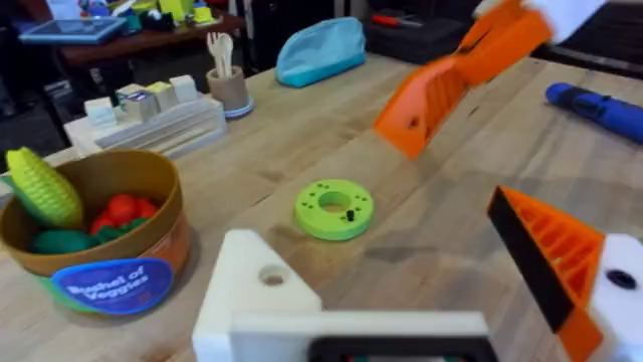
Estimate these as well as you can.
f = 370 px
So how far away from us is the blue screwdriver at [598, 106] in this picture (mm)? About 567 mm.
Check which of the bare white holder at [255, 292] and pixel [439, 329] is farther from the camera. The bare white holder at [255, 292].
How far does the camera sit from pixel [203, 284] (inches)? About 13.9 in.
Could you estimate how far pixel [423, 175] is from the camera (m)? About 0.485 m.
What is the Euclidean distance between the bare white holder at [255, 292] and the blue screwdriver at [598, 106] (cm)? About 66.6 cm.
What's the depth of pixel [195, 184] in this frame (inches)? About 18.8 in.
